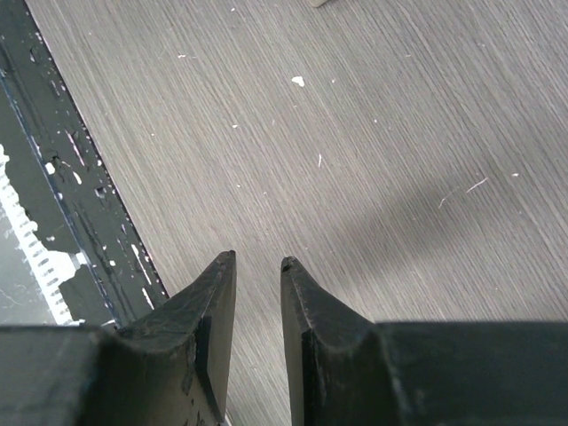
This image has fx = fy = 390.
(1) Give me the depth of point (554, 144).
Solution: 26.7 cm or so.
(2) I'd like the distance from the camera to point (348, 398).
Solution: Approximately 5.0 cm.
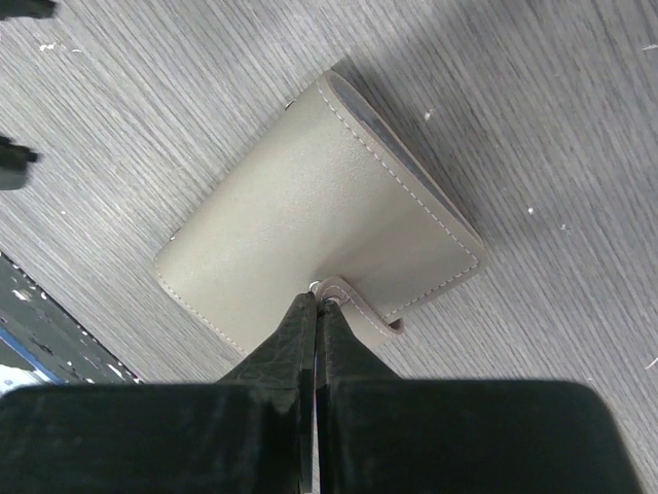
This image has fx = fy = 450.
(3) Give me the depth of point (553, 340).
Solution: 16.6 cm or so.
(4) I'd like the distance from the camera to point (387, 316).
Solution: Approximately 15.1 cm.
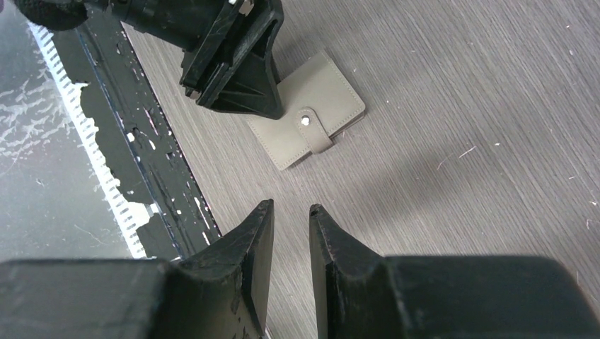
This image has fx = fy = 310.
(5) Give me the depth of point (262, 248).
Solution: 10.5 cm or so.
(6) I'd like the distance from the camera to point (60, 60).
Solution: Approximately 40.2 cm.
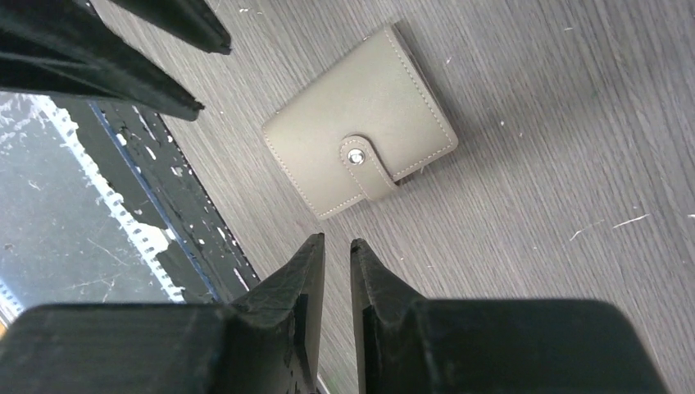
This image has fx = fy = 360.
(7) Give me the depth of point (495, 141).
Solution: 19.8 cm or so.
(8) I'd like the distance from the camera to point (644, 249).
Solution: Approximately 19.1 cm.
